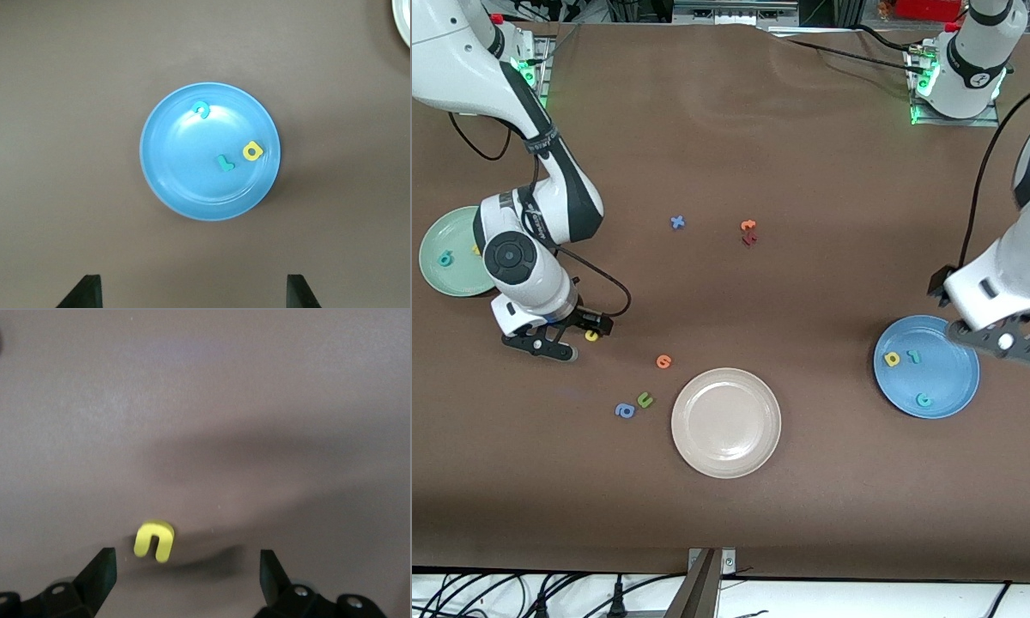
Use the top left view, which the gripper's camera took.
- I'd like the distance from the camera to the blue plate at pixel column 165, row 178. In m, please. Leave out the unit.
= 0.467
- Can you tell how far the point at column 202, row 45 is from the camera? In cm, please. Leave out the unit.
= 43.7
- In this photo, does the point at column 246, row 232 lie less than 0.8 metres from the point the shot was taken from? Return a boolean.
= True
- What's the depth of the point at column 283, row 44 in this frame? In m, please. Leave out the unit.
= 0.424
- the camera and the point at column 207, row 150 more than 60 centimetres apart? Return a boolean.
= False
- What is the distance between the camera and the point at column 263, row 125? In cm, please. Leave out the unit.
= 43.2
